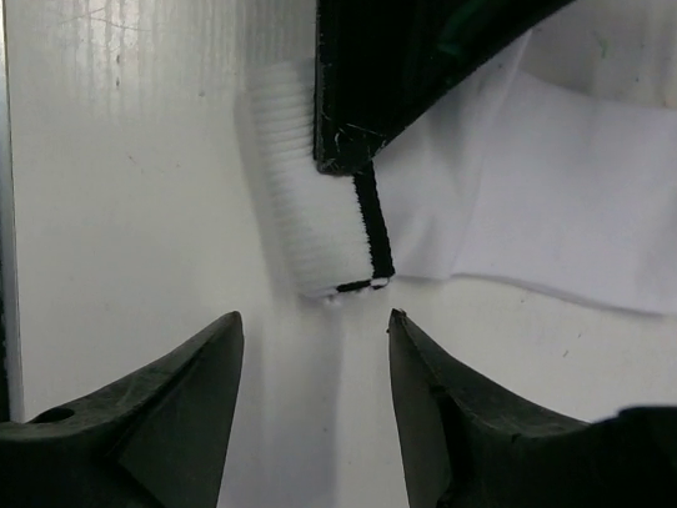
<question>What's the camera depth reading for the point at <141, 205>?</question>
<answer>around 6.7 in</answer>
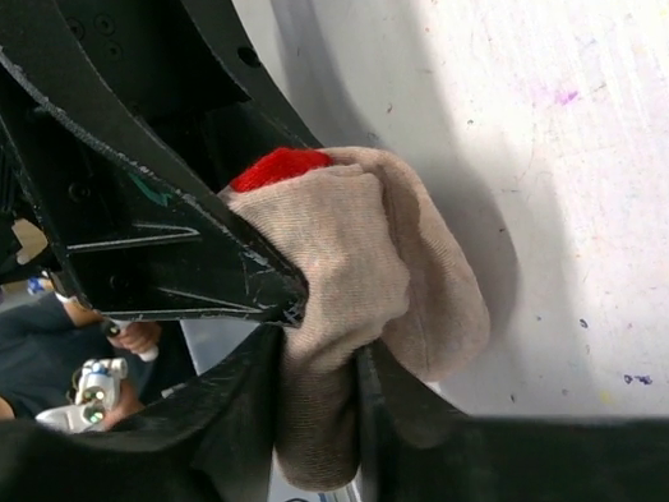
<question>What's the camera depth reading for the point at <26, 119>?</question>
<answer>around 5.3 in</answer>
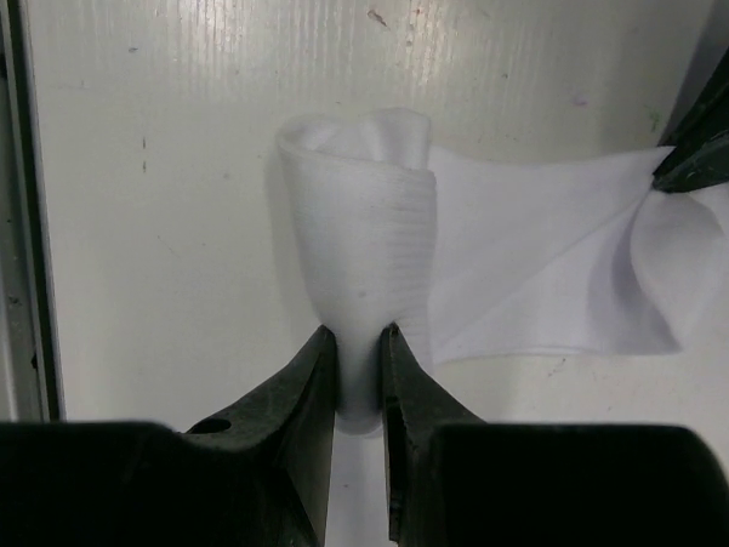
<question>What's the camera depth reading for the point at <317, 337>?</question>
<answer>around 5.2 in</answer>
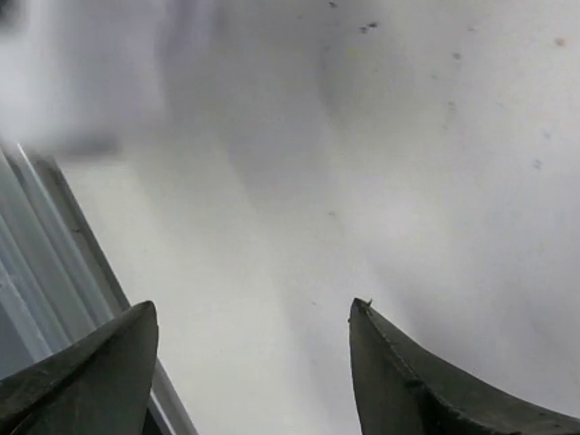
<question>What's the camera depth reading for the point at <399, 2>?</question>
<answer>around 7.5 in</answer>
